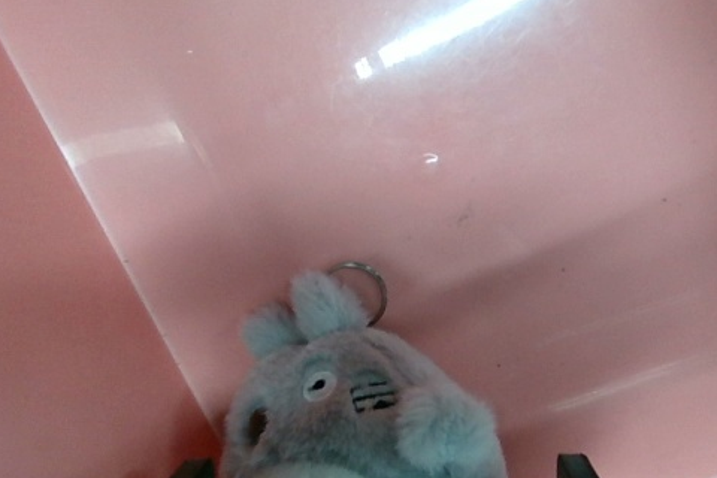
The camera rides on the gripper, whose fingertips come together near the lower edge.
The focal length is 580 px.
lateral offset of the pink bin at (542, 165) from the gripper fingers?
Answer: About 5.0 cm right, I think.
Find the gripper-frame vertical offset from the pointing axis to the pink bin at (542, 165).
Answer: 8.6 cm up in the tool frame.
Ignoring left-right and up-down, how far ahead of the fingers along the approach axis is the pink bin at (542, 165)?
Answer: 3.6 cm ahead.
